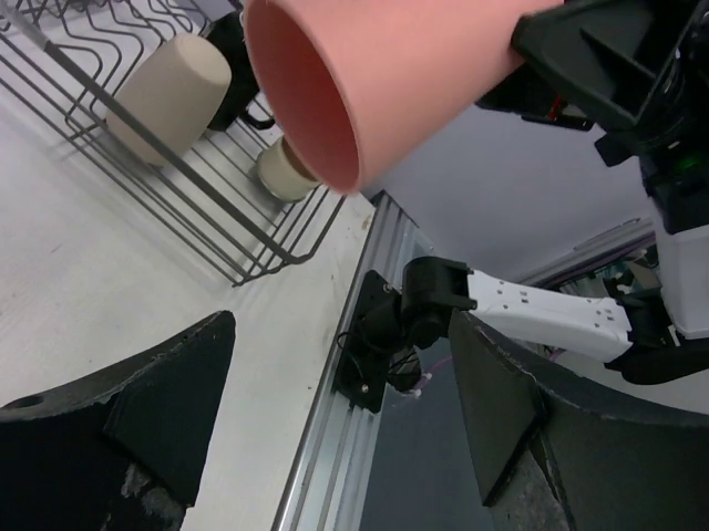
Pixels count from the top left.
distance from camera to the spot at pixel <566, 126>? Answer in centimetres.
=> ~25.9 cm
Distance between the spot at pixel <551, 264> and the spot at pixel <413, 511> please
Answer in centimetres.
=> ~49.9 cm
Please compare the spot at pixel <551, 264> and the spot at pixel <553, 462> and say which is nearer to the camera.
=> the spot at pixel <553, 462>
Which one is closer to the lens, the spot at pixel <413, 511> or the spot at pixel <172, 322>, in this image?
=> the spot at pixel <172, 322>
What's the distance from my viewpoint to the spot at pixel <328, 170>? Answer in centimetres.
=> ~20.8 cm
Give the 3D distance separating the spot at pixel <328, 170> and the spot at pixel <553, 462>. Answer in centimetres.
=> ~16.0 cm
Not the pixel distance, the real one: how far is the spot at pixel <111, 128> from the spot at pixel <566, 126>? Answer in centimetres.
=> ~37.2 cm
